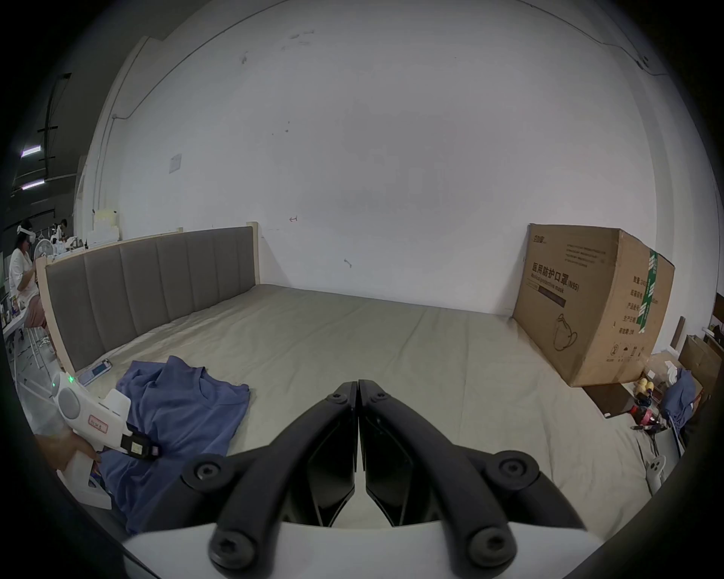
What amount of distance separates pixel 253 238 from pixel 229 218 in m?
0.310

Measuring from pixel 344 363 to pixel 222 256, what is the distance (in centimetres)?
83.5

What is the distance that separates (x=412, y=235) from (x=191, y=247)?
1033 millimetres

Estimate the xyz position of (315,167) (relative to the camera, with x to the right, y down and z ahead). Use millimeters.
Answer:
(-251, -659, 1014)

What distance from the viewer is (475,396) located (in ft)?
1.454

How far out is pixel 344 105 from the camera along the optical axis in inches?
34.40

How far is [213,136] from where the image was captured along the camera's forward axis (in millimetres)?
1075

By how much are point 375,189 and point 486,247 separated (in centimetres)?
61.8

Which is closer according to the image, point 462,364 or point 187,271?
point 462,364

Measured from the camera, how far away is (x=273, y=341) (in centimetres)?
64.3

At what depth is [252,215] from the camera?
46.33 inches

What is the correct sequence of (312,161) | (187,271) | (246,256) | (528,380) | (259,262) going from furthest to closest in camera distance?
(259,262), (246,256), (312,161), (187,271), (528,380)

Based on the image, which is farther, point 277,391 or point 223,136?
point 223,136

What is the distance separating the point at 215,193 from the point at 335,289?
3.722 feet

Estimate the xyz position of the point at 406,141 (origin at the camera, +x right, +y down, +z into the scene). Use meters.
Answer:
(0.218, -0.727, 0.875)

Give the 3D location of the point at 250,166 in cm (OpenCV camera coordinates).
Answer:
(-70.4, -78.4, 108.8)

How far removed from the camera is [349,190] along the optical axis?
101.5 cm

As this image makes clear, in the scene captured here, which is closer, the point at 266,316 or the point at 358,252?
the point at 266,316

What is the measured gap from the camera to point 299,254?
1.176 metres

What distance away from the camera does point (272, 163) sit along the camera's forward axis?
1055mm

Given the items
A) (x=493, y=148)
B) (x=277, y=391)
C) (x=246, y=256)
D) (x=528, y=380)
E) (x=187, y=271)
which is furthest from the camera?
(x=246, y=256)

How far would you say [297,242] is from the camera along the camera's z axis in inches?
45.57

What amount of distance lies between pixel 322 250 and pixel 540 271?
109.3 cm
